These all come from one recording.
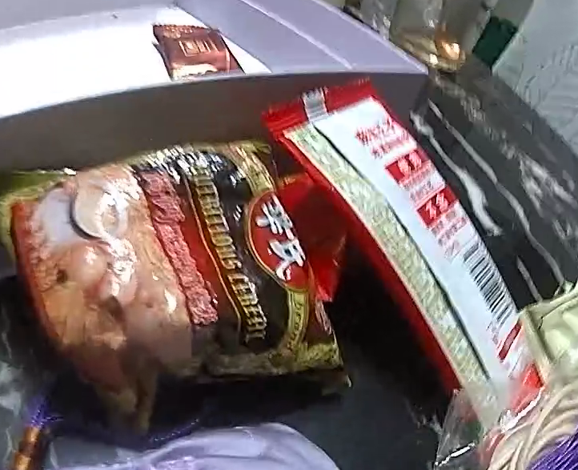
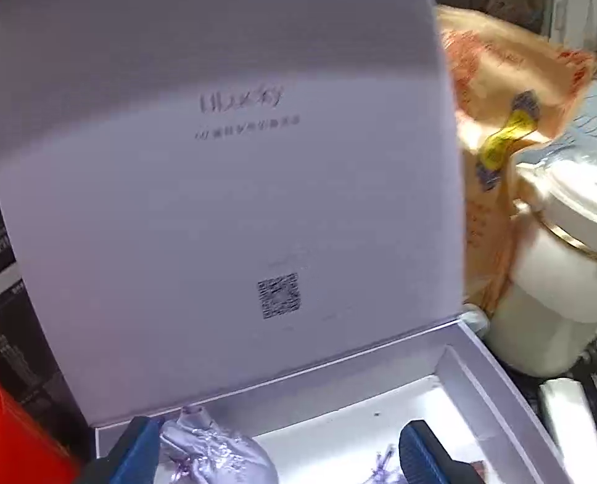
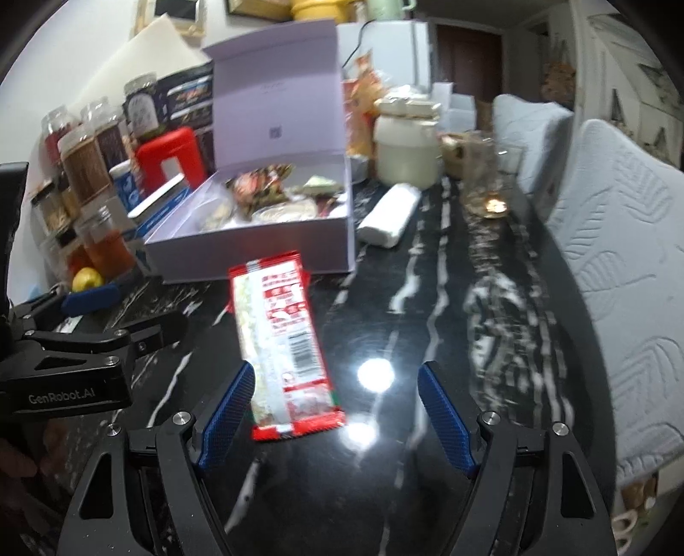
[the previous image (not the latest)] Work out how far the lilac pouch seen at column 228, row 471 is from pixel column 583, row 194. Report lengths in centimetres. 23.7
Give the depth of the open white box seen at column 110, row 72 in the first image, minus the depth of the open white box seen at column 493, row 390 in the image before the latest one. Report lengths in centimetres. 5.5
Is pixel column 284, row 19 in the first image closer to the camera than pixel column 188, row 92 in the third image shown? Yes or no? yes
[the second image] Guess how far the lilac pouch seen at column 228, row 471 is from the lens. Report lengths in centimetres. 13.9
